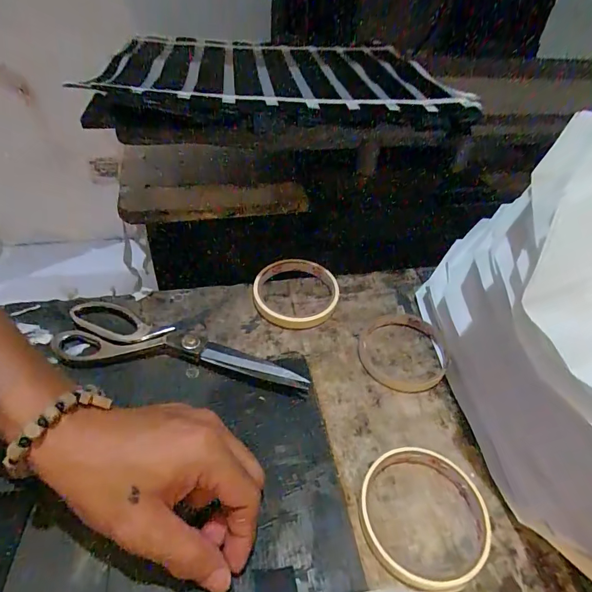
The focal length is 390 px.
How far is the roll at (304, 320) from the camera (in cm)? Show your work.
Edges: (252, 294), (339, 294)
Real size ≈ 9.2 cm
Apparent size = 339 - 252 = 87 px
Depth = focal length × real size / apparent size = 390 × 9.2 / 87 = 41.2 cm
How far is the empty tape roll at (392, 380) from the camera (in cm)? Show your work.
Edges: (357, 353), (446, 353)
Real size ≈ 8.5 cm
Apparent size = 446 - 357 = 89 px
Depth = focal length × real size / apparent size = 390 × 8.5 / 89 = 37.2 cm
